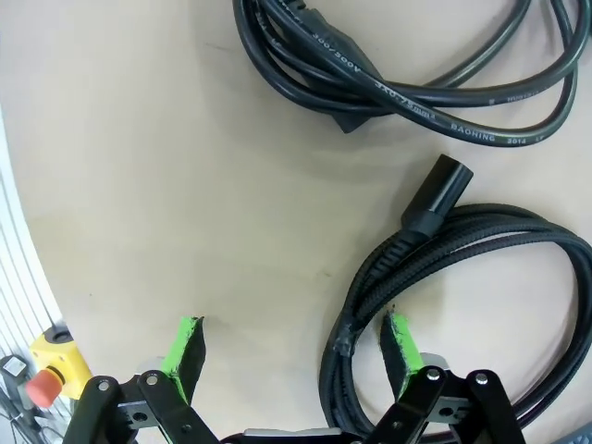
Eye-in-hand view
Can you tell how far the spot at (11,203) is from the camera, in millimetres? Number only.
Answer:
294
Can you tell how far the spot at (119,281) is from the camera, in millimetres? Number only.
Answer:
151
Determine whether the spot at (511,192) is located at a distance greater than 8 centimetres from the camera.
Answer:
Yes.
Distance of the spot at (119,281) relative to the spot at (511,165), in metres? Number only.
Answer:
0.194
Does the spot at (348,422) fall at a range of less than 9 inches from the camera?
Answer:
Yes.
